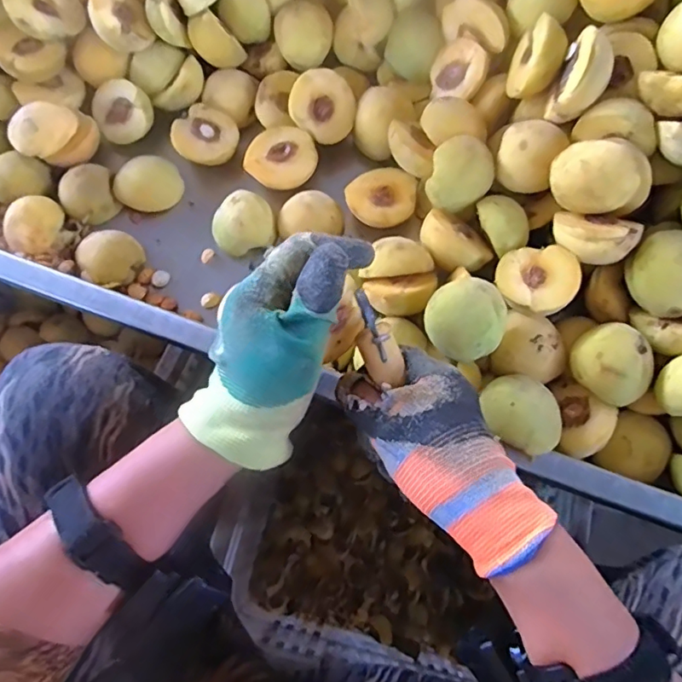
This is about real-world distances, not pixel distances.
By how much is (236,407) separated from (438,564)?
48.4cm

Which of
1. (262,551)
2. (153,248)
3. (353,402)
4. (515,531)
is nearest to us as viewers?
(515,531)

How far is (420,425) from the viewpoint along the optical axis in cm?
29.2

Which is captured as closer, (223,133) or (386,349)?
(386,349)

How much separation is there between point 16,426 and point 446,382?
26.7 centimetres

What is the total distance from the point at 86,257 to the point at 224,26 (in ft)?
0.862

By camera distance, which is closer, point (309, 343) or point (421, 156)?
point (309, 343)

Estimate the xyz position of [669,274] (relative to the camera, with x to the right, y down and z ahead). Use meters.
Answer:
(0.240, -0.048, 0.386)

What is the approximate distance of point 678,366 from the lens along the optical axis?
0.387 meters

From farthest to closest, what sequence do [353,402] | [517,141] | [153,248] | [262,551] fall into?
[262,551] → [153,248] → [517,141] → [353,402]

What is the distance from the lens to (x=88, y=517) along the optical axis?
0.293 metres

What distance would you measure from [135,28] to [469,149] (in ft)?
1.074

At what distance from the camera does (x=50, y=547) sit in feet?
0.964

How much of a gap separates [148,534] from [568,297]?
1.092ft

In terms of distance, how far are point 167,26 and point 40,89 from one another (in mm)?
141

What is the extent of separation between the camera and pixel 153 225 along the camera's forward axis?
19.87 inches

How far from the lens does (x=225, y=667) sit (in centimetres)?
38.1

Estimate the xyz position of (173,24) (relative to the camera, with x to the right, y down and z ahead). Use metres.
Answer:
(-0.155, -0.293, 0.490)

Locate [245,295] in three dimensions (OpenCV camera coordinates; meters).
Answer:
(-0.054, -0.026, 0.303)

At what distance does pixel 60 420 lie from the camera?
0.336 meters

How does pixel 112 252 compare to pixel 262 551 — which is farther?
pixel 262 551

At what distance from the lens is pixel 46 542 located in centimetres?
29.6

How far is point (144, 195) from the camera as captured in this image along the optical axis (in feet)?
1.641
